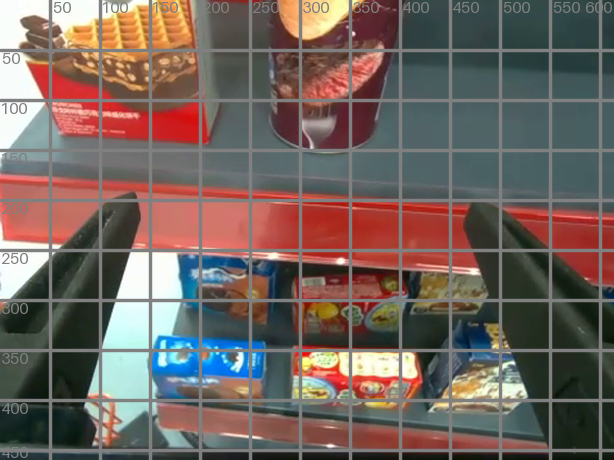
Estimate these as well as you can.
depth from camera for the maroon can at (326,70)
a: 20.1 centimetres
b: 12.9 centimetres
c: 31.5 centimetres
a
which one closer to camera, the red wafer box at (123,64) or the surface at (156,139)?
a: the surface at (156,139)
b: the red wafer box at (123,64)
b
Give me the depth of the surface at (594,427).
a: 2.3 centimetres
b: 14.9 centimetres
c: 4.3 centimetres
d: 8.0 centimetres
d
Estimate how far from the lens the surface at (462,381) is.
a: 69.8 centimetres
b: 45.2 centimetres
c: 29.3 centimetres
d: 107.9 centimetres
b
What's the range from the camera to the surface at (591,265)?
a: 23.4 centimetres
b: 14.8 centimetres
a
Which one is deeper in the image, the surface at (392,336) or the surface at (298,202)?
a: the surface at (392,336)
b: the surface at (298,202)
a
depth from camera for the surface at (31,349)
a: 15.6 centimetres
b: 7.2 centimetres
b
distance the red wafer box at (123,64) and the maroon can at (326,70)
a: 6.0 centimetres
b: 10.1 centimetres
b
